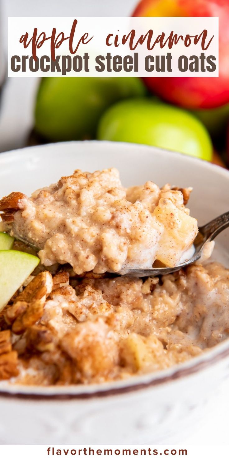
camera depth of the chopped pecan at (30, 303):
29.5 centimeters.
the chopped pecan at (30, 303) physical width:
1.2 centimeters.
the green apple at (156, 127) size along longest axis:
7.0 centimeters.
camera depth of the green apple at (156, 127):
44.6 centimeters.
